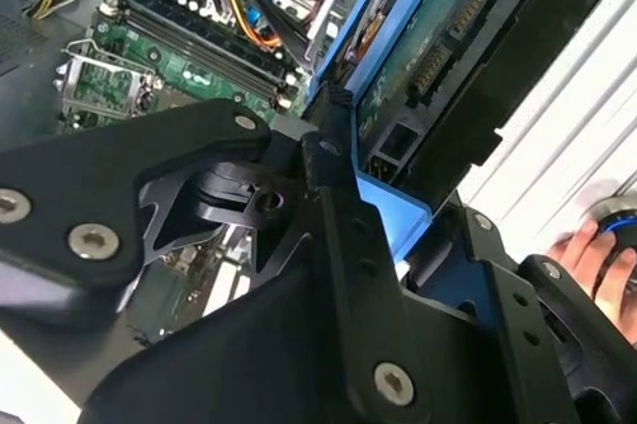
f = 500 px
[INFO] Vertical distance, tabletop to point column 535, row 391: 14 inches
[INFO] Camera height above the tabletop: 16 inches
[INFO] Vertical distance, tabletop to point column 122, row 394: 15 inches
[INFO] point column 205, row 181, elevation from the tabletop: 12 inches
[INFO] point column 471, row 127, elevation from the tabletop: 12 inches
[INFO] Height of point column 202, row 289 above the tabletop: 3 inches
